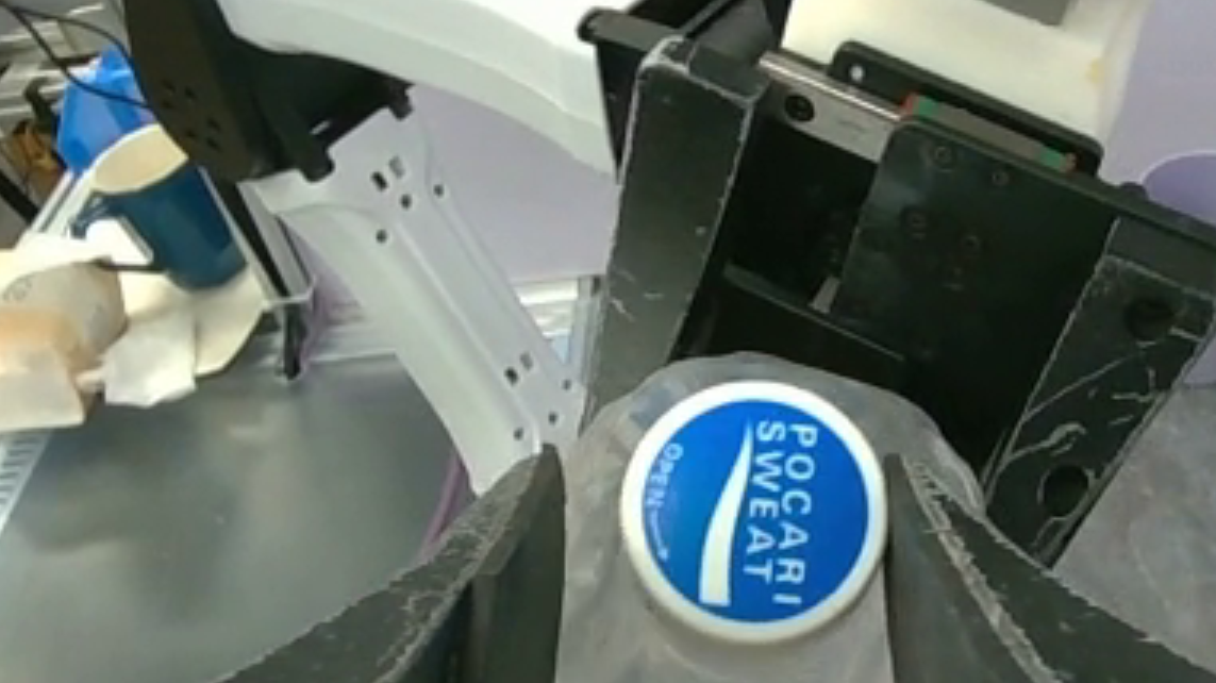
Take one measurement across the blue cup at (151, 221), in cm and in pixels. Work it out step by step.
Real span ≈ 12.4 cm
Endpoints: (100, 158), (207, 289)
Span in pixels = √((207 − 100)² + (289 − 158)²) = 169 px
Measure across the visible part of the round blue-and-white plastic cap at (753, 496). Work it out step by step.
Real span ≈ 2.9 cm
Endpoints: (753, 381), (753, 643)
Span in pixels = 643 − 381 = 262 px
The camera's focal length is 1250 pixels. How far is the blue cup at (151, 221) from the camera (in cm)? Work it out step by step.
Depth = focal length × real span / span in pixels = 1250 × 12.4 / 169 = 91.7 cm
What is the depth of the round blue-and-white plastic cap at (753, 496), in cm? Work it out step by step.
Depth = focal length × real span / span in pixels = 1250 × 2.9 / 262 = 13.8 cm
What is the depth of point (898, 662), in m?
0.087
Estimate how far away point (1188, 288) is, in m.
0.195
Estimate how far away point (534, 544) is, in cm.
11.4
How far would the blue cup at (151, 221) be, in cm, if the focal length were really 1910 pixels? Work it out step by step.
Depth = focal length × real span / span in pixels = 1910 × 12.4 / 169 = 140.1 cm
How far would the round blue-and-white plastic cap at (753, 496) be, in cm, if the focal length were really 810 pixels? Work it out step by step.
Depth = focal length × real span / span in pixels = 810 × 2.9 / 262 = 9.0 cm
